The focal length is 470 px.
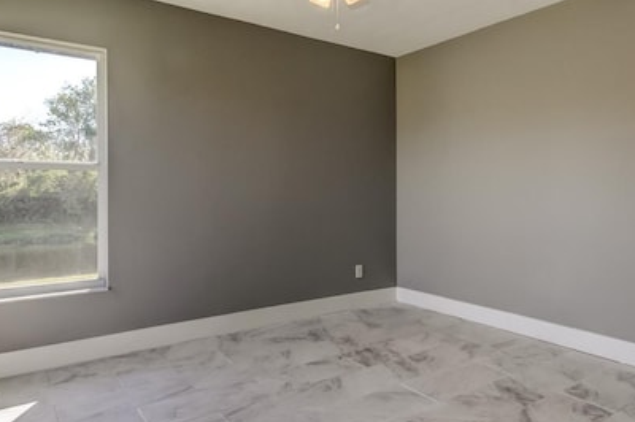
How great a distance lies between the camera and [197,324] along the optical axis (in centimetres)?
390

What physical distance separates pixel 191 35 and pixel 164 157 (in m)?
0.99

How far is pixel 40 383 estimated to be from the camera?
3.16 metres

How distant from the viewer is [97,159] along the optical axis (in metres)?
3.57

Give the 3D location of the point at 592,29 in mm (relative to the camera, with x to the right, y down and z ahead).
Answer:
(1959, -1292, 3086)

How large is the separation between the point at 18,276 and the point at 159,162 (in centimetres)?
115

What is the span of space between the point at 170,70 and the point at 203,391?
2.33 metres

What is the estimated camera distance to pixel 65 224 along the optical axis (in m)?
3.50

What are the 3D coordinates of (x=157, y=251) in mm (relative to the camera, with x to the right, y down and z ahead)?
(-1171, 293, 3746)

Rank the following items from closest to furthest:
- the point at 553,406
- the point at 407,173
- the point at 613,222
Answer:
the point at 553,406, the point at 613,222, the point at 407,173

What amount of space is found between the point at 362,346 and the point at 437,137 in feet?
6.88

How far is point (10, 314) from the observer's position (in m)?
3.29

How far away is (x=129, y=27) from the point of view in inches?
141

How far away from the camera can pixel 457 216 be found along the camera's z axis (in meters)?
4.29

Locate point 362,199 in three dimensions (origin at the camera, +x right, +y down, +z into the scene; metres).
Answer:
(0.48, -0.13, 4.75)

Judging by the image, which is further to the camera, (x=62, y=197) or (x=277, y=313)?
(x=277, y=313)

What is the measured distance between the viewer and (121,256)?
11.9ft

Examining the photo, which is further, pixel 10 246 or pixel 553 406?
pixel 10 246

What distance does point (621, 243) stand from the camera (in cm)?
302

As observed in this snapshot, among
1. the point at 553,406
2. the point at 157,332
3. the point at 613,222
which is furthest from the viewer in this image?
the point at 157,332

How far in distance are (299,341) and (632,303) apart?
2392 mm

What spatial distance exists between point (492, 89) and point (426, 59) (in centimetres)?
91

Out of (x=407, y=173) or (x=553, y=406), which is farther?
(x=407, y=173)
